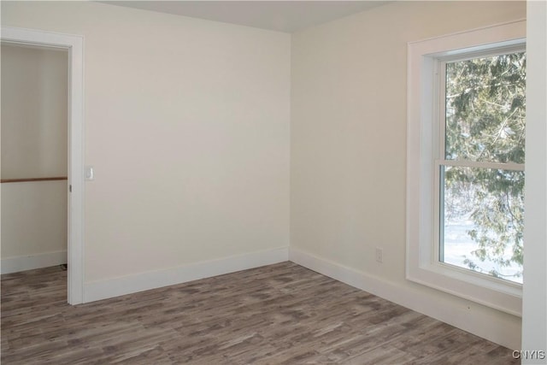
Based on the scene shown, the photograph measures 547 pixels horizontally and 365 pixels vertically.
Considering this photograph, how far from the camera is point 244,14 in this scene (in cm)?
387

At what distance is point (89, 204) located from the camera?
362cm

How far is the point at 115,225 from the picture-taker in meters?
3.75

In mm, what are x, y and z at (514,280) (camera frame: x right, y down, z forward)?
(1596, 652, 2971)

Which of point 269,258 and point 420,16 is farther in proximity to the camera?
point 269,258

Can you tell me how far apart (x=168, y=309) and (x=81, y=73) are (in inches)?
77.7

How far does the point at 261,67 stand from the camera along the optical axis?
4465 mm

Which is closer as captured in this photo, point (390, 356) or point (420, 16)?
point (390, 356)

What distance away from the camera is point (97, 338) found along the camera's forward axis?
299 centimetres

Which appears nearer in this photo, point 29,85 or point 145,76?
point 145,76

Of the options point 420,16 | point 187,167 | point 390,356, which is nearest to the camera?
point 390,356

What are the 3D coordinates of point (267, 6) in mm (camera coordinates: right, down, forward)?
(-52, -1430, 3637)

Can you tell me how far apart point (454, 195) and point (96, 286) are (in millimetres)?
2921

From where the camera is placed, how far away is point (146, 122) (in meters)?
3.84

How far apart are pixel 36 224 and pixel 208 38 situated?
258 cm

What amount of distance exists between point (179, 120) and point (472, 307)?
2.78 m

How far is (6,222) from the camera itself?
442cm

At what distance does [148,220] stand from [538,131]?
9.88 ft

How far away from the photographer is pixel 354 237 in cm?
402

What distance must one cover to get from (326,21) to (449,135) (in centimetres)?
160

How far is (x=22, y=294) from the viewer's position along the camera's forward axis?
380 cm

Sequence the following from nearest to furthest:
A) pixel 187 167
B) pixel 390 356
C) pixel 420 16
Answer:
1. pixel 390 356
2. pixel 420 16
3. pixel 187 167

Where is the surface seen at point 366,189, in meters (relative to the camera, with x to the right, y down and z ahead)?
(0.80, 0.06, 3.87)
